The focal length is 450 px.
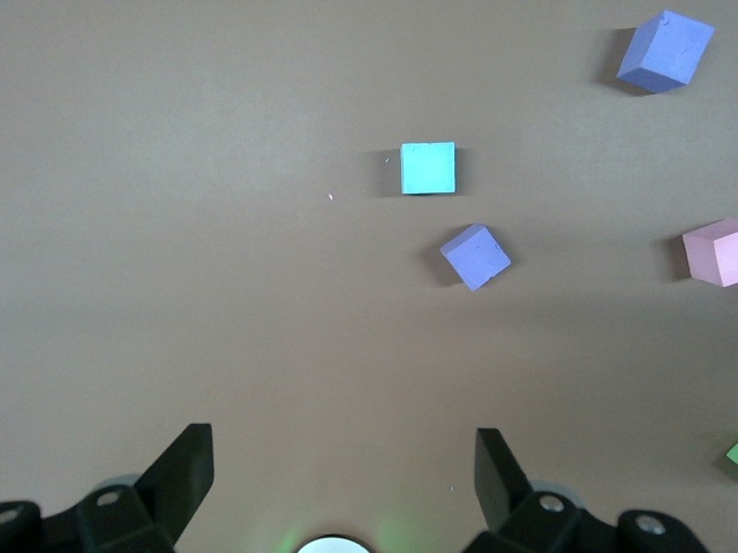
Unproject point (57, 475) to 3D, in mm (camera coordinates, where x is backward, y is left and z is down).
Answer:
(-715, 509, 313)

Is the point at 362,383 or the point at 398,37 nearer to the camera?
the point at 398,37

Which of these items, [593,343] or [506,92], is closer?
[506,92]

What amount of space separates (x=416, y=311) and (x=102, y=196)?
46.5cm

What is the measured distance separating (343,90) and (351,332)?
327 mm

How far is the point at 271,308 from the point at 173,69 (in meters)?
0.339

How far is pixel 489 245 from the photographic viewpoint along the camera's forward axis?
0.552m

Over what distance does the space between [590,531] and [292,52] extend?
0.599 meters

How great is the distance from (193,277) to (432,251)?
340mm

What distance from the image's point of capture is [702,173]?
58.0 centimetres

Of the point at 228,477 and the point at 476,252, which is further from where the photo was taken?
the point at 228,477

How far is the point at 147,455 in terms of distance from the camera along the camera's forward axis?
702 millimetres

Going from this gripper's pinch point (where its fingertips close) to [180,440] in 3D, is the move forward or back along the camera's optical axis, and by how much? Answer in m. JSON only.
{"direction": "back", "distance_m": 0.028}

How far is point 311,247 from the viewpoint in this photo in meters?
0.619

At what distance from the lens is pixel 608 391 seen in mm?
649

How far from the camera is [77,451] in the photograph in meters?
0.704

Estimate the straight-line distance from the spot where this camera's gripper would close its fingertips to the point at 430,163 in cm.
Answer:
42.8

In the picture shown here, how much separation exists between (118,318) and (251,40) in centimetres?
43.1

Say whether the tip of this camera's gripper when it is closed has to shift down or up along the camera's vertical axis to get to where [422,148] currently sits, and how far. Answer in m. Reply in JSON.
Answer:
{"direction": "up", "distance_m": 0.220}

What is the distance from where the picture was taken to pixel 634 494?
68.4 centimetres

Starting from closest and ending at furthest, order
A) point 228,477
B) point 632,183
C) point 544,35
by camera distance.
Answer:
1. point 544,35
2. point 632,183
3. point 228,477

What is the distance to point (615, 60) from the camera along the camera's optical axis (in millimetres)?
554

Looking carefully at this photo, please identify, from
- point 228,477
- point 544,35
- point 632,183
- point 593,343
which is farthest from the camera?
point 228,477

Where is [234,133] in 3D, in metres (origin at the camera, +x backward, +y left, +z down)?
(-0.589, 0.182, -0.196)

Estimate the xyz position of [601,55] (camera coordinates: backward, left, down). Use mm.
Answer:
(-553, -286, -282)

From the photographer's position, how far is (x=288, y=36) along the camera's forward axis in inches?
22.07

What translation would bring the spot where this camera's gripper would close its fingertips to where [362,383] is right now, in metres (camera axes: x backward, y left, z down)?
(-0.496, 0.004, 0.088)
